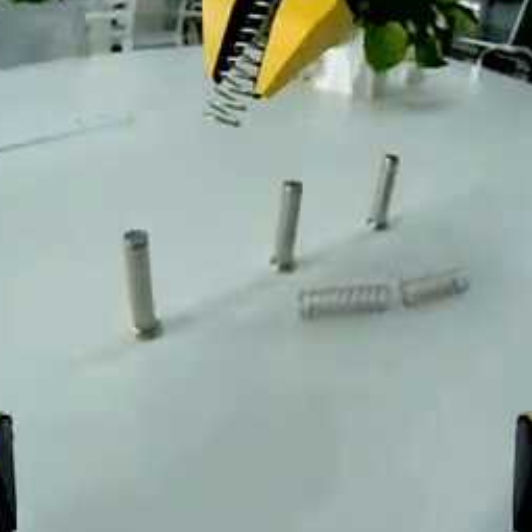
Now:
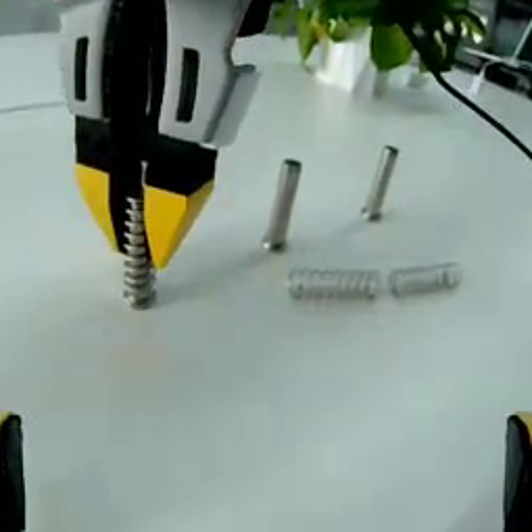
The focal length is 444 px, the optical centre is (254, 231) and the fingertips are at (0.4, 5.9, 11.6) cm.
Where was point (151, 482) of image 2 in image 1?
[165, 510]
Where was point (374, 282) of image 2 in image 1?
[384, 294]
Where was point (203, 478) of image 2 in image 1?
[217, 504]
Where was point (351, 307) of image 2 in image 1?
[361, 321]
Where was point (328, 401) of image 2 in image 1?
[341, 420]
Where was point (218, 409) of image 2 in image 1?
[230, 436]
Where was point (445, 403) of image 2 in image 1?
[457, 412]
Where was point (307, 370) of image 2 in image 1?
[320, 390]
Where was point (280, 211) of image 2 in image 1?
[285, 232]
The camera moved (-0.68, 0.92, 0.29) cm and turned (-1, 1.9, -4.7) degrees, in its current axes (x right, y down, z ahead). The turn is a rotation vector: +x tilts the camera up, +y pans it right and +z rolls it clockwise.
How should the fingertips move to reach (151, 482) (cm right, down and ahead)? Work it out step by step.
In image 1: (165, 510)
Lens distortion: too large to triangulate
Depth ≈ 13.7 cm
Right of the camera ≈ -3.7 cm
Down from the camera ≈ 9.0 cm
Offset = (right, down, depth) - fingertips = (-3.7, 9.0, 13.7) - (0.4, 5.9, 11.6) = (-4.1, 3.1, 2.1) cm
Is that point where the fingertips would close? no
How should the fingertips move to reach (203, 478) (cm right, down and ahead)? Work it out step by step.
In image 1: (217, 504)
Lens distortion: too large to triangulate
Depth ≈ 14.2 cm
Right of the camera ≈ -1.8 cm
Down from the camera ≈ 9.0 cm
Offset = (right, down, depth) - fingertips = (-1.8, 9.0, 14.2) - (0.4, 5.9, 11.6) = (-2.2, 3.1, 2.6) cm
Is that point where the fingertips would close? no
